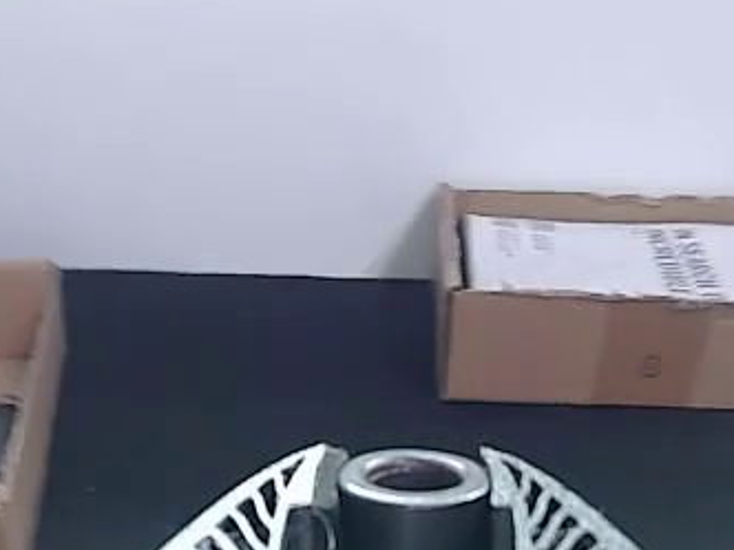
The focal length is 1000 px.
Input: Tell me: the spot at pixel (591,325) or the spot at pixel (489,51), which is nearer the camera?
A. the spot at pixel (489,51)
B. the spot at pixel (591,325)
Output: B
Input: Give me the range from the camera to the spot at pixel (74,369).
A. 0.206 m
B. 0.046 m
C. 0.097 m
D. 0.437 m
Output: D
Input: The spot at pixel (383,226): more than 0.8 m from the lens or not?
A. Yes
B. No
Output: B
